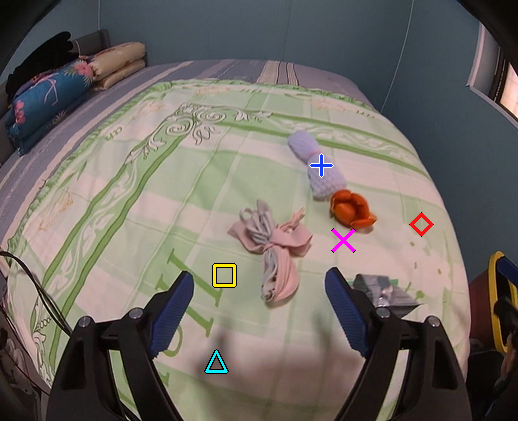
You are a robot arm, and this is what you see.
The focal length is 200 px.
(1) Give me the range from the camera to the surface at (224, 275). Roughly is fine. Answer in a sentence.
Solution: The surface at (224, 275) appears at a camera distance of 21 centimeters.
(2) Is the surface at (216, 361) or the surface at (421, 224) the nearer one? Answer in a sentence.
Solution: Between the surface at (216, 361) and the surface at (421, 224), the one more in the foreground is the surface at (216, 361).
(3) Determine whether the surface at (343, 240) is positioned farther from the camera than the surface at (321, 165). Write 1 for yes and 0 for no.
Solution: 0
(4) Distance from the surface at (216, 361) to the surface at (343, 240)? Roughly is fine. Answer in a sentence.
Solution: Measured in 3D, the distance from the surface at (343, 240) to the surface at (216, 361) is 21 centimeters.
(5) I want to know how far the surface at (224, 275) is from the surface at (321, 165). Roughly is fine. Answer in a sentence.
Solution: Taking depth into account, the surface at (224, 275) and the surface at (321, 165) are 21 centimeters apart.
